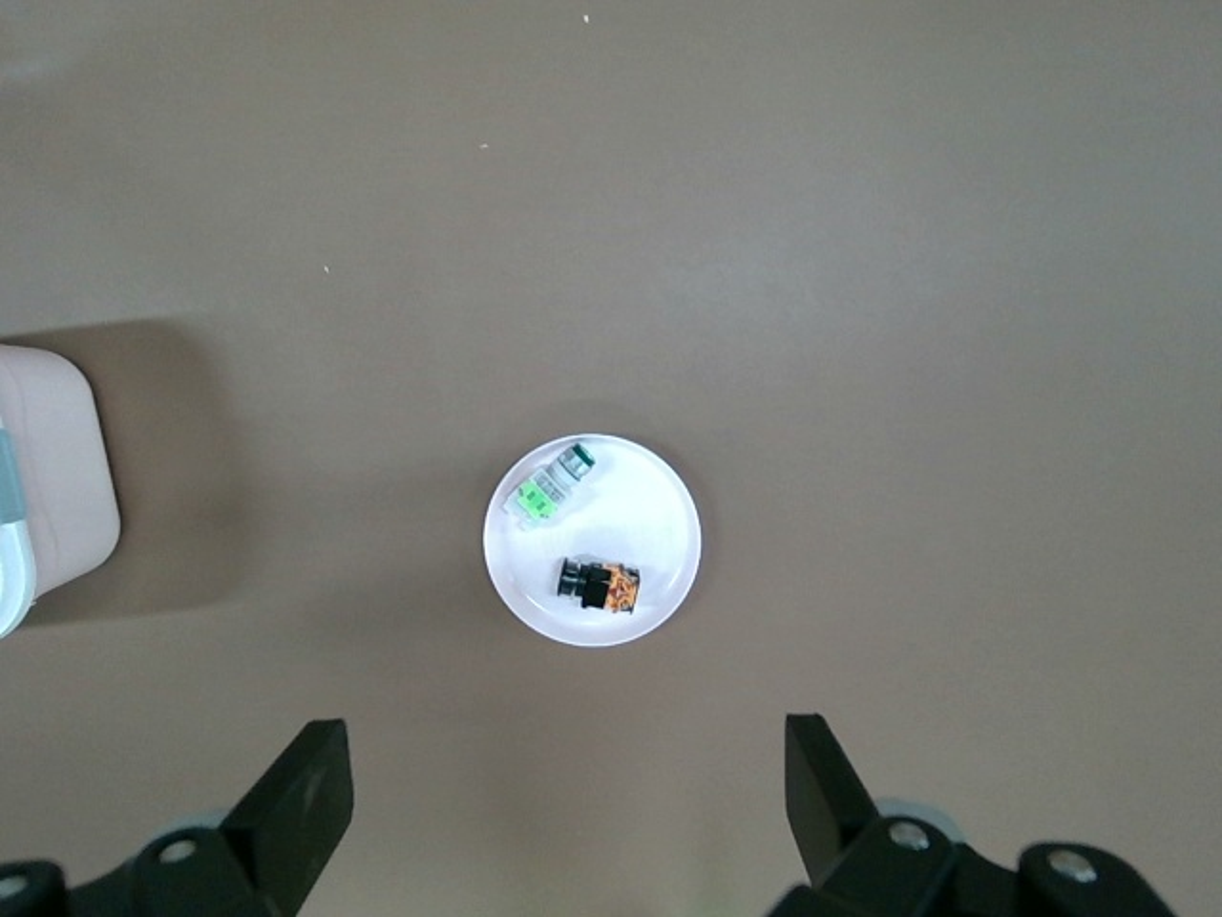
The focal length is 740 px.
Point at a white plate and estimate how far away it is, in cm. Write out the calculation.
Position in the image: (631, 514)
Edges: (516, 464), (668, 616)
Span in pixels = √((668 - 516)² + (616 - 464)²) = 215 px
Physical span ≈ 18.3 cm
Depth = focal length × physical span / span in pixels = 740 × 18.3 / 215 = 63.0 cm
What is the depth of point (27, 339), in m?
0.636
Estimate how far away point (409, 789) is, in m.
0.682
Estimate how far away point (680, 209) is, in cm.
60.6
